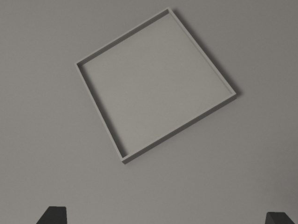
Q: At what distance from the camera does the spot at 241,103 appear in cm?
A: 32.7
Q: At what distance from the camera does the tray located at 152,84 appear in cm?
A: 35.8
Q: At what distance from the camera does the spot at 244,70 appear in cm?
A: 34.1
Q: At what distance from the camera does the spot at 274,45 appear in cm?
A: 34.3
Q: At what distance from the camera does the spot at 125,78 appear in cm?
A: 37.0
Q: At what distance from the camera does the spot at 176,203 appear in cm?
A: 30.4
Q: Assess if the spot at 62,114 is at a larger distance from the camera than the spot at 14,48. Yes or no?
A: No.
